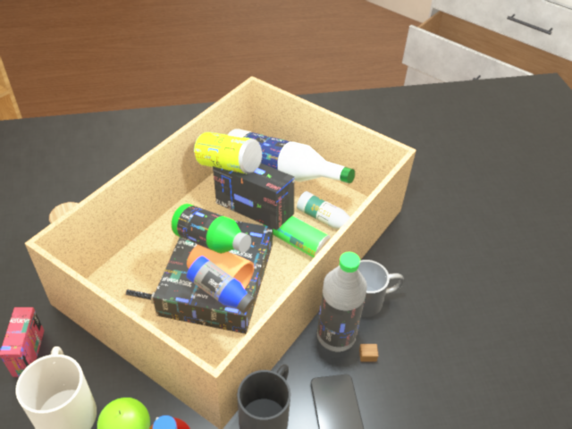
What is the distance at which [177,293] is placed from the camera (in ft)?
3.45

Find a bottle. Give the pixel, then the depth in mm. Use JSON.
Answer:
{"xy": [322, 210], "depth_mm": 1230}

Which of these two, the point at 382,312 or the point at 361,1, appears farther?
the point at 361,1

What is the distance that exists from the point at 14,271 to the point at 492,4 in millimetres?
1736

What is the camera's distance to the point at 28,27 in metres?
3.26

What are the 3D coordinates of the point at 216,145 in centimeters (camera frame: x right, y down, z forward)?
(-13.0, -13.0, 113.8)

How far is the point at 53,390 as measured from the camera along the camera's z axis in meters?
0.97

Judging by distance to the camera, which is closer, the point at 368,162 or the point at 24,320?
the point at 24,320

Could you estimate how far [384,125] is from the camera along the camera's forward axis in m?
1.49

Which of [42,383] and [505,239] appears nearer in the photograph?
[42,383]

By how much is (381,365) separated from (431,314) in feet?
0.49

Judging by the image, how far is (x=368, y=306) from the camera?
108.0cm

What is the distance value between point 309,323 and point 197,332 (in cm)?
20.0

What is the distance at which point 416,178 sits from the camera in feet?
4.48

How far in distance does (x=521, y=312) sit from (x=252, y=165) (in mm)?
571

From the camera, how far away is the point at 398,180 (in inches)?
45.85

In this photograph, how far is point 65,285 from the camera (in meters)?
0.98

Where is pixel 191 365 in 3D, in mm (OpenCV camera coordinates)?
(-133, 213, 854)
